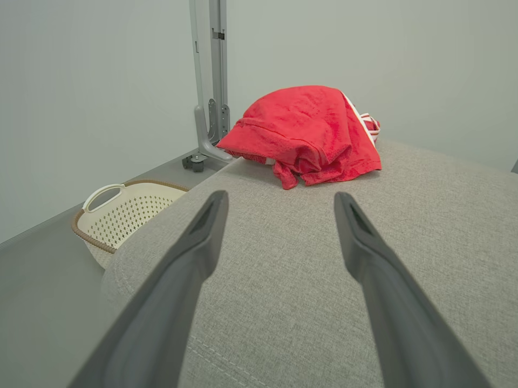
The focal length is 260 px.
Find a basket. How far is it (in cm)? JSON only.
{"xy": [106, 223], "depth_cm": 65.1}
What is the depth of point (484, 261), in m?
0.249
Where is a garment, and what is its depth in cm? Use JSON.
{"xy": [305, 134], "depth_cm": 33.9}
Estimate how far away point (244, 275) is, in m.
0.241
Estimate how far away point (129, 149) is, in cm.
79.3
